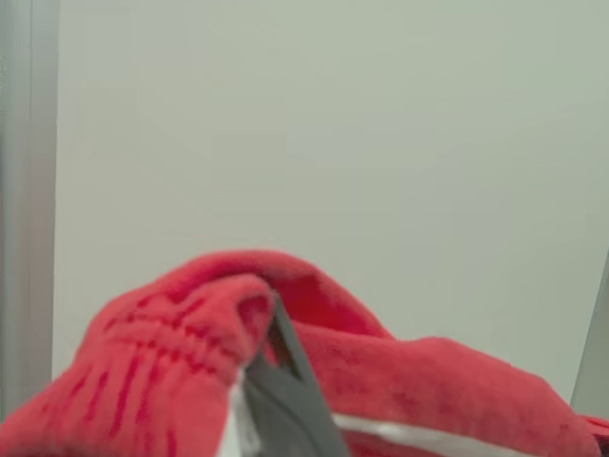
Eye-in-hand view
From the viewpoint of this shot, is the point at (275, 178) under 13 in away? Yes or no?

No.

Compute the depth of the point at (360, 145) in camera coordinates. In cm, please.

It's about 58.9 cm away.

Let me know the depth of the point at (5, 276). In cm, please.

Its depth is about 37.7 cm.

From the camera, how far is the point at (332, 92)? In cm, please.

Close to 54.8 cm.

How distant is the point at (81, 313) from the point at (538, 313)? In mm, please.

About 729 mm, straight-line.

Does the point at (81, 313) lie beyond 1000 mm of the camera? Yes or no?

No.

